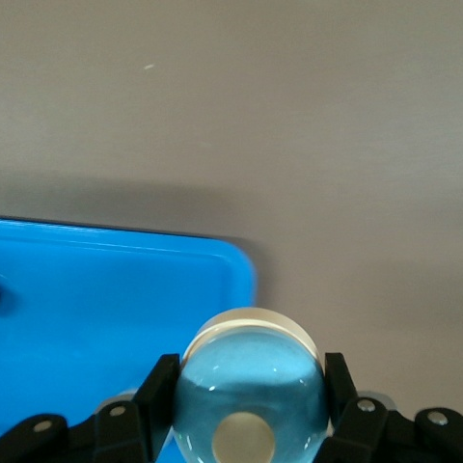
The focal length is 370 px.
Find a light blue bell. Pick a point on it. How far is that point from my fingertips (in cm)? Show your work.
Where the fingertips would meet: at (251, 368), depth ≈ 16.4 cm
Light blue bell: at (245, 386), depth ≈ 12.3 cm
Forward = object depth - fingertip depth = 12.3 - 16.4 = -4.1 cm
Right of the fingertips ≈ 0.1 cm
Down from the fingertips ≈ -0.9 cm
Distance = √(forward² + right² + down²) = √((-4.1)² + 0.1² + (-0.9)²) = 4.2 cm
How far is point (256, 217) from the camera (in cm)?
34.6
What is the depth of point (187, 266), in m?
0.348
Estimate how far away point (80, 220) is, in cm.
34.2
